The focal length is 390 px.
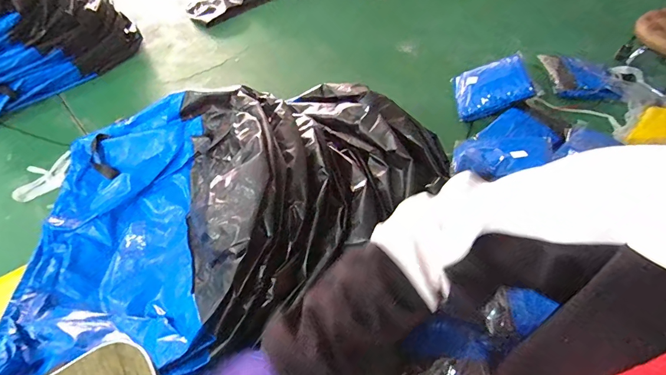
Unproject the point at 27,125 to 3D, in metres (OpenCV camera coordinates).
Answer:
(-1.183, -0.241, 1.491)

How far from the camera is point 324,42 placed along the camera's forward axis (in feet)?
6.531

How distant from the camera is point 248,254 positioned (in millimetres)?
692

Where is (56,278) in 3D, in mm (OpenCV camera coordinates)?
(-646, 212, 900)

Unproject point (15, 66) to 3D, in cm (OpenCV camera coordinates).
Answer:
(-122.3, -46.7, 148.5)

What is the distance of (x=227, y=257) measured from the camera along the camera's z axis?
0.687 meters

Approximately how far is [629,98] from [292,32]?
4.992ft

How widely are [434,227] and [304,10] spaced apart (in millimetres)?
1829

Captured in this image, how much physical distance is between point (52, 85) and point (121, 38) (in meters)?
0.363

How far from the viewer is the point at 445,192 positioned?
0.390 meters

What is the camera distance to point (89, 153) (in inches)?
41.89

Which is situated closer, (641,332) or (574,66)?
(641,332)

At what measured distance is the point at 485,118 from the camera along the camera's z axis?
141.8 cm

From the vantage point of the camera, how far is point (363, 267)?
366 mm

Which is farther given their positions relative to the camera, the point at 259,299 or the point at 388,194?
the point at 388,194

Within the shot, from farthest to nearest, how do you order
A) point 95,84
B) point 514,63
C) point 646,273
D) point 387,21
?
point 387,21, point 95,84, point 514,63, point 646,273

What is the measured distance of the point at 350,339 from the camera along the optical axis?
335 mm

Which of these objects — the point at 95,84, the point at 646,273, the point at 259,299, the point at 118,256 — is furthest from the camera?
the point at 95,84

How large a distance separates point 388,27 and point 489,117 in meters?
0.891

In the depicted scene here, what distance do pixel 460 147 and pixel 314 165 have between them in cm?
58.4

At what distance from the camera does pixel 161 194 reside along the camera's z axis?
98.6 centimetres

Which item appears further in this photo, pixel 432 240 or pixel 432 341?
pixel 432 341

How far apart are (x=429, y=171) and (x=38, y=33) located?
1.583 m
